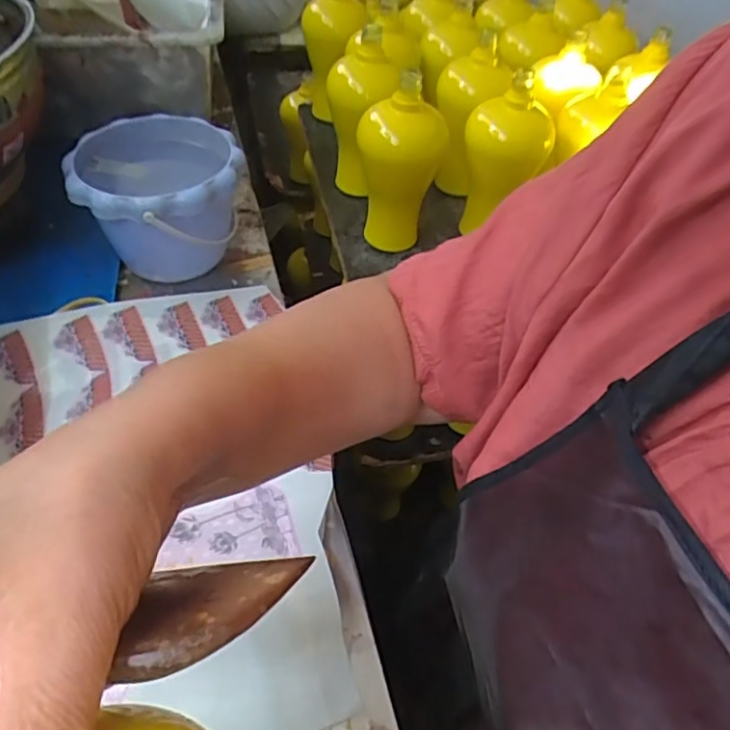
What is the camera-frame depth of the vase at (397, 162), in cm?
75.4
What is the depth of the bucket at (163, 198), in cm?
59.4
